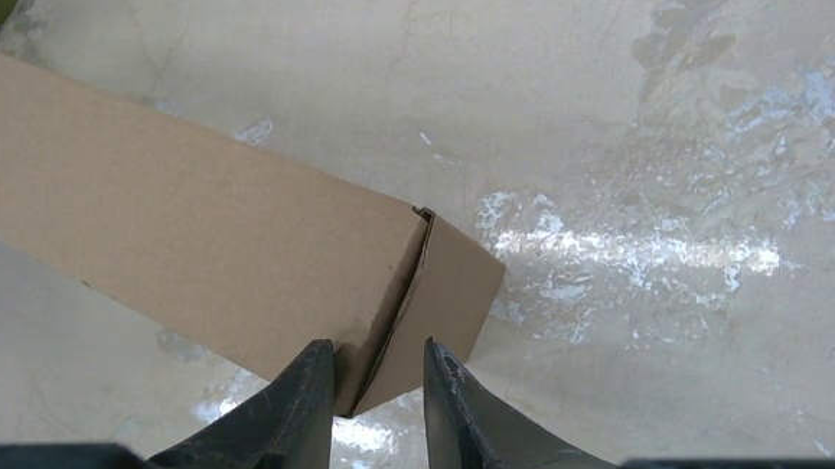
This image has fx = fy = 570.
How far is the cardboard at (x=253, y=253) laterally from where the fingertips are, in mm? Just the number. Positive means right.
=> -36
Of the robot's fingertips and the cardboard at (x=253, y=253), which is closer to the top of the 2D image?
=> the cardboard at (x=253, y=253)
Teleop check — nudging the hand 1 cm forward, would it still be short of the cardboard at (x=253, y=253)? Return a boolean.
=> true
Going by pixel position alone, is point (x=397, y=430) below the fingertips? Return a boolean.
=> true
